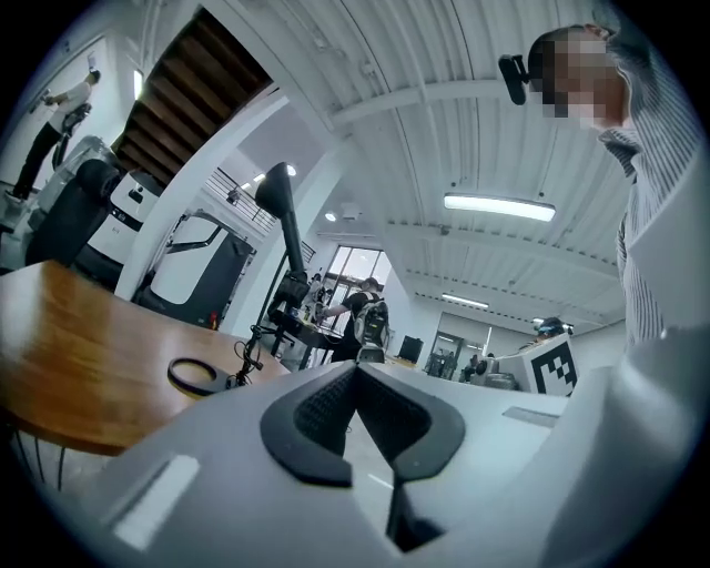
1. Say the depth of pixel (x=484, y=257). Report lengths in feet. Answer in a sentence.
Judging by eye, pixel (x=484, y=257) is 8.7ft from the camera.
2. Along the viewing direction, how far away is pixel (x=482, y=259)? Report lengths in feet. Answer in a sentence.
In camera coordinates, pixel (x=482, y=259) has a depth of 8.9ft.
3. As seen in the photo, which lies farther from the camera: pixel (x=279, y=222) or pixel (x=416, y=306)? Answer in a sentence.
Between pixel (x=416, y=306) and pixel (x=279, y=222), the one that lies farther from the camera is pixel (x=416, y=306).
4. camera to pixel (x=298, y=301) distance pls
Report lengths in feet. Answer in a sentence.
In camera coordinates, pixel (x=298, y=301) has a depth of 8.0ft.
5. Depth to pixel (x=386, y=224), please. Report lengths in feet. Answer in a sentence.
In camera coordinates, pixel (x=386, y=224) has a depth of 9.6ft.
